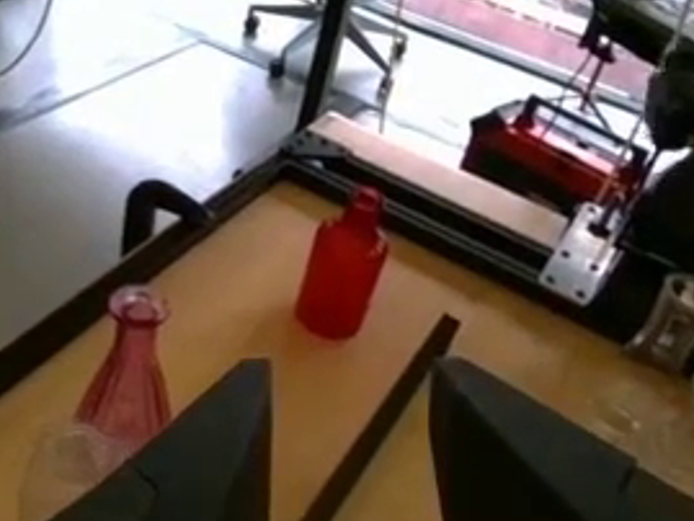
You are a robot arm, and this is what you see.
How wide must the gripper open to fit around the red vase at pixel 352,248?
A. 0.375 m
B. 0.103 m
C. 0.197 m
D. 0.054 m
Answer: D
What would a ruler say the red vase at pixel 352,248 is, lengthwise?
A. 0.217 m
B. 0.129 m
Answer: B
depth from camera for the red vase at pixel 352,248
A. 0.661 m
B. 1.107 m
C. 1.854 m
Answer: A
